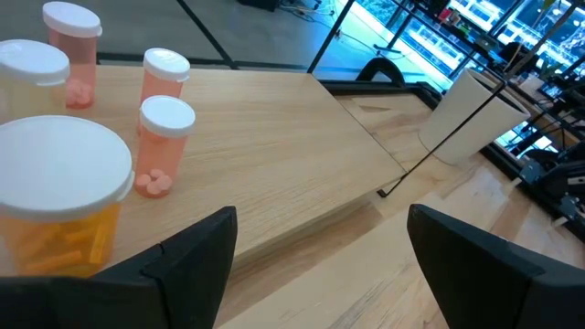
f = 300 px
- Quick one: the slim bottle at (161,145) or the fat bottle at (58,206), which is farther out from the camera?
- the slim bottle
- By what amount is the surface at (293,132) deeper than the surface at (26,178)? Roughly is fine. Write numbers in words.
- two hundred twenty-four millimetres
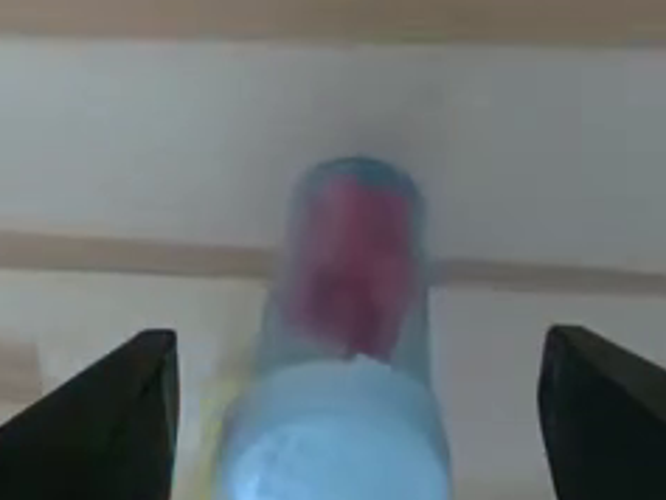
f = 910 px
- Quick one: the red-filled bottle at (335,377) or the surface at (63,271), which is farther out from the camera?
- the surface at (63,271)
